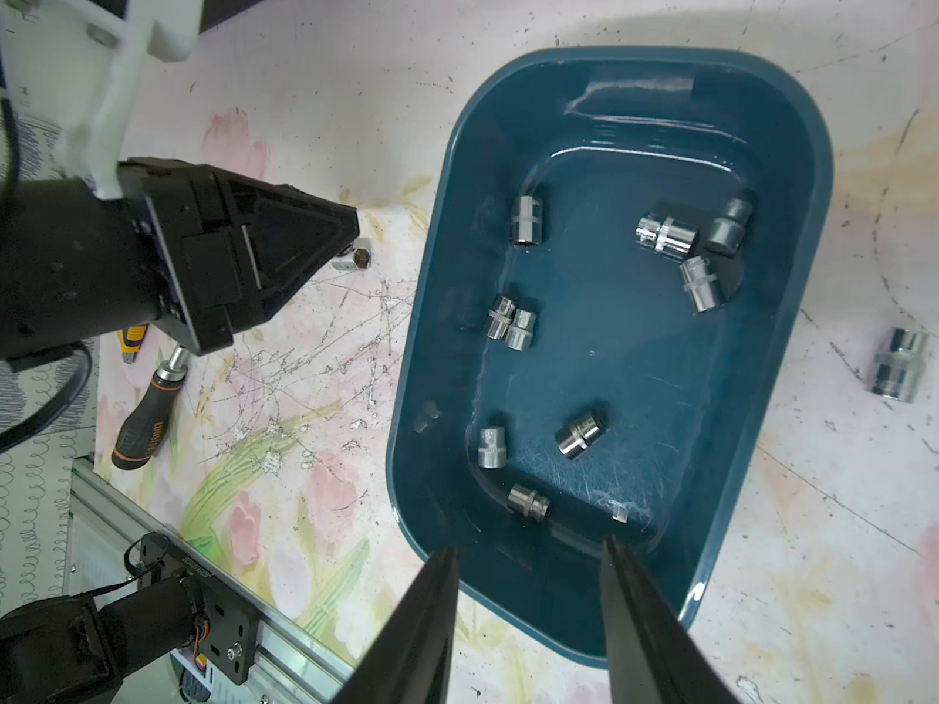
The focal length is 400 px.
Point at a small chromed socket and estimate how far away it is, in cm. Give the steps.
Pixel: (528, 502)
Edge pixels: (509, 495), (549, 511)
Size in pixels = √((549 - 509)² + (511 - 495)²) = 43 px
Actual size ≈ 2.6 cm
Distance = focal length · actual size / size in pixels = 400 · 2.6 / 43 = 24.2 cm
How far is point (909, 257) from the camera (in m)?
0.178
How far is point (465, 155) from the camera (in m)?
0.203
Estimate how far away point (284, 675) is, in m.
0.364
